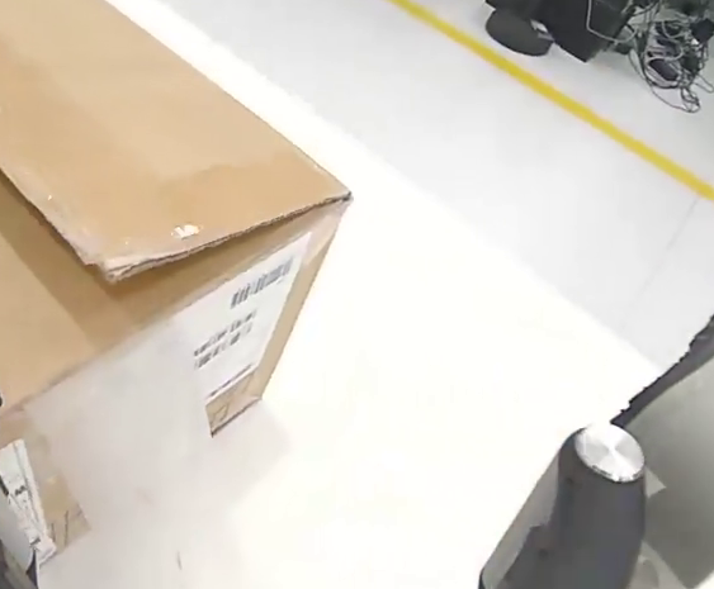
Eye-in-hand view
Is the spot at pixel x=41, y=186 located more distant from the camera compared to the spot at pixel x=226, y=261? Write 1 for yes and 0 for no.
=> 0
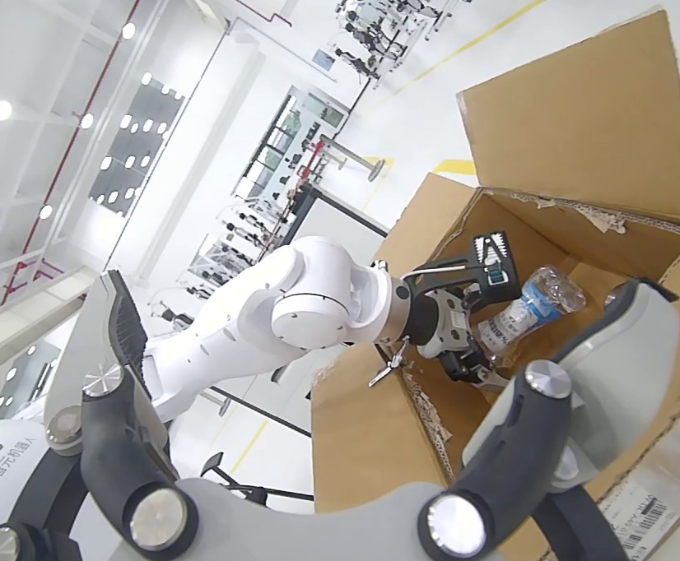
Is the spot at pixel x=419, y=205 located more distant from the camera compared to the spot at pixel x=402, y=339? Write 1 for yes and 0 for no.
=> 1
